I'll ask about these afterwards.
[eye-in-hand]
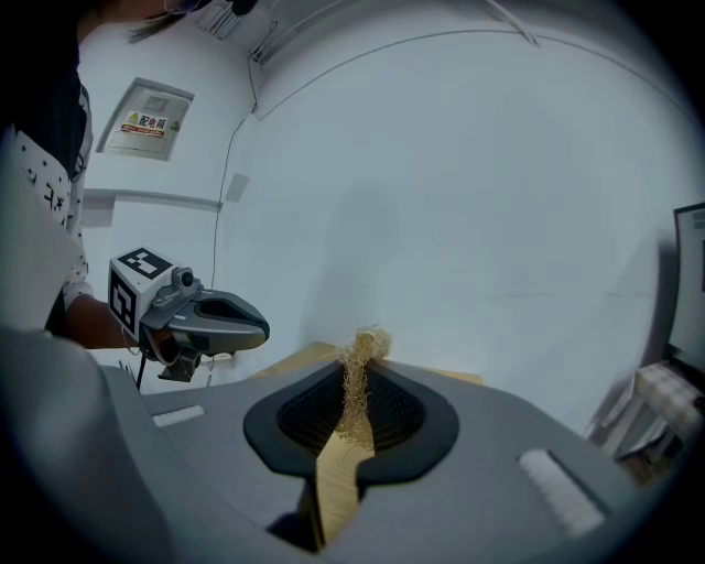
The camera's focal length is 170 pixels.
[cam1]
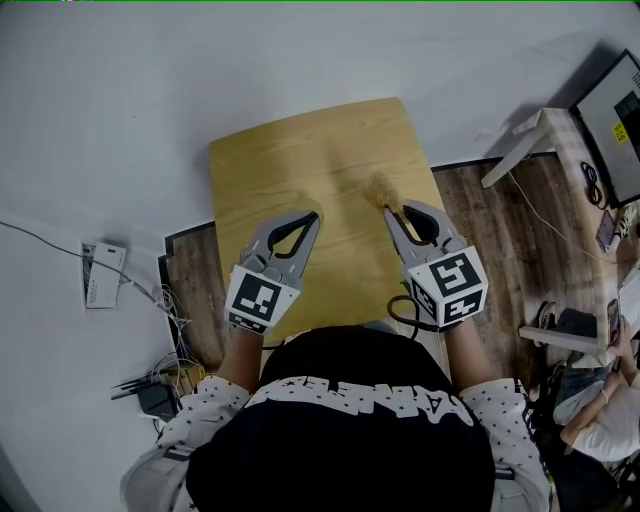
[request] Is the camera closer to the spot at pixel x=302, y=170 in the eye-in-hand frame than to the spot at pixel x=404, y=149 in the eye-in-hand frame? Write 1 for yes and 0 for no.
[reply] 0
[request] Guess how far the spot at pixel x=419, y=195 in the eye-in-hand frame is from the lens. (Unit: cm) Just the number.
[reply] 44.0
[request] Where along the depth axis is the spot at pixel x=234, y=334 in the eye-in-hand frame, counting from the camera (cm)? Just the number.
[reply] 12.9
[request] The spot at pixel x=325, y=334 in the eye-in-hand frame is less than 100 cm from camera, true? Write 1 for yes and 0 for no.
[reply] 1
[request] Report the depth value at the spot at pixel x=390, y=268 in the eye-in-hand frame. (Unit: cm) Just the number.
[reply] 50.3
